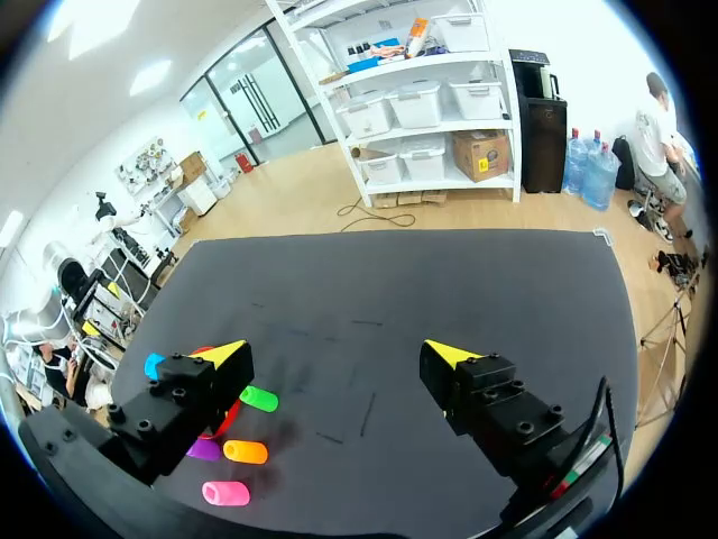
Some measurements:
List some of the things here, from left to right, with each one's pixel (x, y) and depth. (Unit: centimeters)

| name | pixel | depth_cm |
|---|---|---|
| cardboard box | [193, 165] | 336.3 |
| orange plastic cup | [235, 450] | 18.8 |
| white storage bin | [366, 115] | 119.2 |
| white storage bin | [380, 170] | 152.6 |
| cardboard box | [381, 200] | 176.0 |
| cardboard box | [406, 198] | 159.8 |
| white storage bin | [415, 104] | 103.8 |
| white storage bin | [423, 156] | 132.8 |
| cardboard box | [439, 197] | 147.0 |
| white metal shelf | [451, 119] | 108.6 |
| white metal shelf | [454, 179] | 135.4 |
| white storage bin | [476, 100] | 88.9 |
| cardboard box | [484, 155] | 111.6 |

